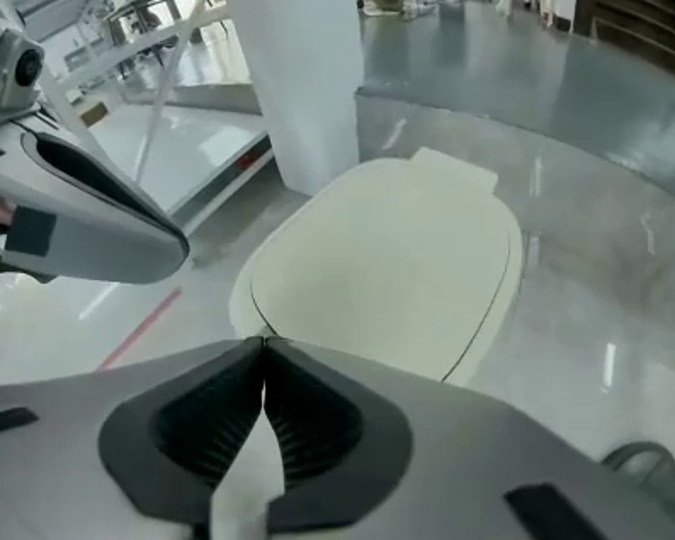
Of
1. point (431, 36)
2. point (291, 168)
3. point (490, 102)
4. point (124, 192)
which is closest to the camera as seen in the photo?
point (124, 192)

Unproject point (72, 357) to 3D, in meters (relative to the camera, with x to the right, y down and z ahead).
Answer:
(-0.815, 0.354, 0.557)

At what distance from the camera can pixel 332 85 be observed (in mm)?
532

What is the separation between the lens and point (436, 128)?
0.588m

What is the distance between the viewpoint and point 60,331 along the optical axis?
1.920 feet

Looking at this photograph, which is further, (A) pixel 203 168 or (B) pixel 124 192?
(A) pixel 203 168

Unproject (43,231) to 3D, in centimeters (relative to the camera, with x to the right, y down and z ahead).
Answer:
(-9.7, -0.6, 4.9)

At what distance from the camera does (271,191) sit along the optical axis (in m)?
0.882

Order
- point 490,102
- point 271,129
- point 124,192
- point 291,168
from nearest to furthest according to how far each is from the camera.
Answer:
1. point 124,192
2. point 490,102
3. point 271,129
4. point 291,168

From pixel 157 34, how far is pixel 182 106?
0.894 m

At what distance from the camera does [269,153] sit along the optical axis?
0.803 metres

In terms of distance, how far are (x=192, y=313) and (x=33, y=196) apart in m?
0.720

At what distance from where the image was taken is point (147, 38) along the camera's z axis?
0.973 ft

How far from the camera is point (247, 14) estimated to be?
35.8 cm

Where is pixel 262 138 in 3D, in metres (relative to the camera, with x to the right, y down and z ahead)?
(-0.259, -0.475, 0.808)

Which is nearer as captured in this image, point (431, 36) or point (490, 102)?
point (490, 102)

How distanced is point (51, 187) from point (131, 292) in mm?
869

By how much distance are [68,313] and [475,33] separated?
224.7cm

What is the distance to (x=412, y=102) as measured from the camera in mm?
567

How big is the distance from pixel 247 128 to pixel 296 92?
36.8 centimetres

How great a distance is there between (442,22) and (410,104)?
1255 millimetres

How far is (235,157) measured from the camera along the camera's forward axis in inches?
28.25

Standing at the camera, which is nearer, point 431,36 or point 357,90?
point 357,90
